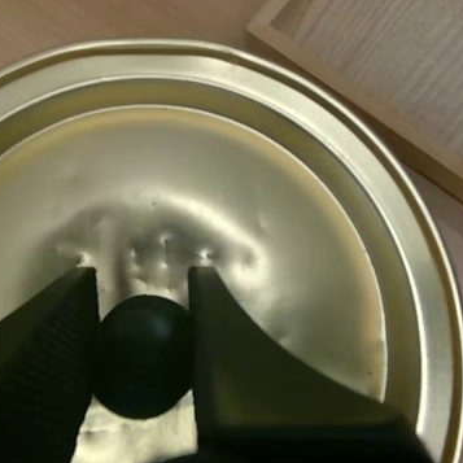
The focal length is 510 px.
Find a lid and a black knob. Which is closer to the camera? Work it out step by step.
Lid: at (161, 178), depth ≈ 15.4 cm
Black knob: at (143, 353), depth ≈ 11.5 cm
Depths: 11.5 < 15.4
Closer: black knob
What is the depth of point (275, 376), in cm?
6.8
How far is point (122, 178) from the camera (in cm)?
15.4
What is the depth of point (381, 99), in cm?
23.1
